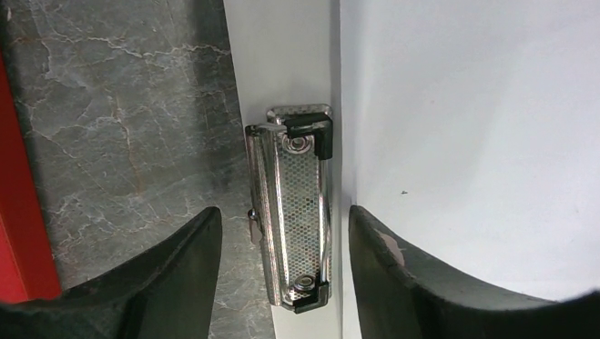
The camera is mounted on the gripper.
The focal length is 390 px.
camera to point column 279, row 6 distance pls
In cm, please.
11.5
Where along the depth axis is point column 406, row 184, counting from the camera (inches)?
5.9
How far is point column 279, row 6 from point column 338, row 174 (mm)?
63
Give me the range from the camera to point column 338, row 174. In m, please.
0.149
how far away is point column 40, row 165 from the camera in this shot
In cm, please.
14.6
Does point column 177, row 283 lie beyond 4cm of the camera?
Yes
